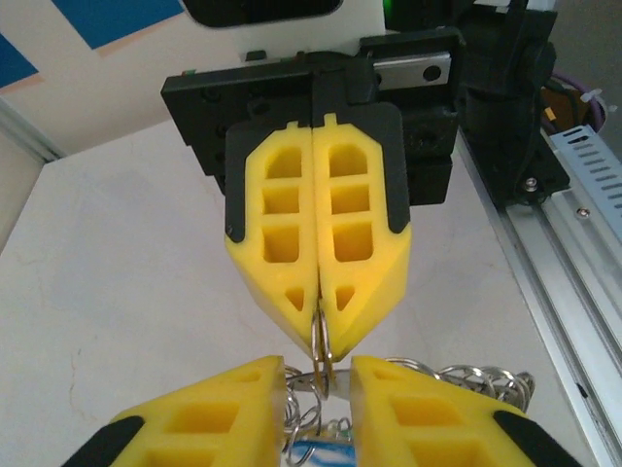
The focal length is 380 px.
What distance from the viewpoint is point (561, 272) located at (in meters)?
0.322

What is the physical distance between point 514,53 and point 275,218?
0.970 feet

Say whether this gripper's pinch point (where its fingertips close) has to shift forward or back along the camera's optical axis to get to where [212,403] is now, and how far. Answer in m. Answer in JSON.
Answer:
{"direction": "back", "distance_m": 0.022}

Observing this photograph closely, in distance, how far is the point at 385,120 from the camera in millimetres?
109

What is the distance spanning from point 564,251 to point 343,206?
30.9 cm

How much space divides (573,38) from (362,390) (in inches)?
22.49

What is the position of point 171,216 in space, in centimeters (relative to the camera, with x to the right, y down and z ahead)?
(-19.4, -2.3, 52.8)

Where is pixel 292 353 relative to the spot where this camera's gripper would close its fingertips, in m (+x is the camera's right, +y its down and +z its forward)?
(-0.020, 0.079, 0.268)

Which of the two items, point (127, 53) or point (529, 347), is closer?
point (529, 347)

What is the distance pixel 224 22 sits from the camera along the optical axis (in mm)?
110

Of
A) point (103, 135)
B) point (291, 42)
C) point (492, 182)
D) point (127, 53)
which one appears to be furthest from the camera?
point (103, 135)

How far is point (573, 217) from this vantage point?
13.51 inches

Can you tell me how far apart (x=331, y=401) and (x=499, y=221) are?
0.229m

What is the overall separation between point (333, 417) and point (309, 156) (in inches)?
10.74

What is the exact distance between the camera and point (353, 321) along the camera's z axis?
95mm

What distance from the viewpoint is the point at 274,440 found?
7.6 cm

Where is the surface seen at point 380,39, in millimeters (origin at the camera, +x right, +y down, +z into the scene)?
(23, -64, 126)

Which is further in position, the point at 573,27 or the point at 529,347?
the point at 573,27

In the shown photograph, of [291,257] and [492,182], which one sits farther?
[492,182]

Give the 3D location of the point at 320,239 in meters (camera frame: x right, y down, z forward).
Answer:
(0.002, 0.002, 0.101)

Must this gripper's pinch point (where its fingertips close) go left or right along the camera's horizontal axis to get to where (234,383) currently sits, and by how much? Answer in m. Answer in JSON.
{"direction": "left", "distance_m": 0.017}

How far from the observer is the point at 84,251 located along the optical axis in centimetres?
54.9

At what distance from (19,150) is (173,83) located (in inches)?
31.66

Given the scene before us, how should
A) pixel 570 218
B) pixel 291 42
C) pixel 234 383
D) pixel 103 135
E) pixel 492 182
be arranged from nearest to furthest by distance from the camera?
pixel 234 383
pixel 291 42
pixel 570 218
pixel 492 182
pixel 103 135

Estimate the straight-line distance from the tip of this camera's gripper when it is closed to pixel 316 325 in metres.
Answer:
0.012

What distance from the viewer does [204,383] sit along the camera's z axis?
0.077m

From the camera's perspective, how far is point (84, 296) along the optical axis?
49.8cm
